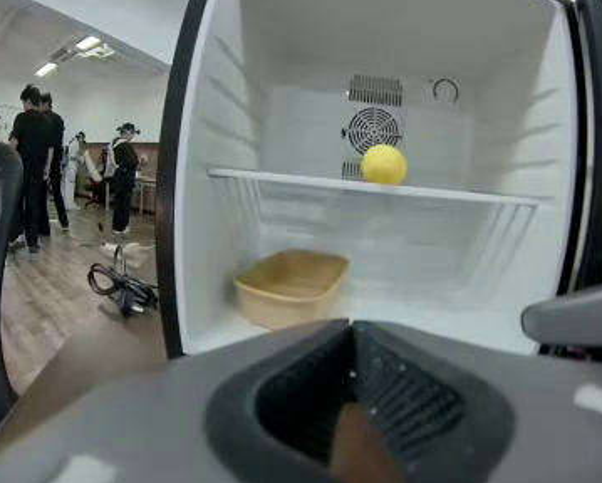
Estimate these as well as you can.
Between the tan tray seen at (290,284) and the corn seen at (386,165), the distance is 9.6 in.
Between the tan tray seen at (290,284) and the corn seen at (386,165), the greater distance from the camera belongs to the tan tray.
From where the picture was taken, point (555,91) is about 6.2 in away.
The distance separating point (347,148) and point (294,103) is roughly 4.7 in.
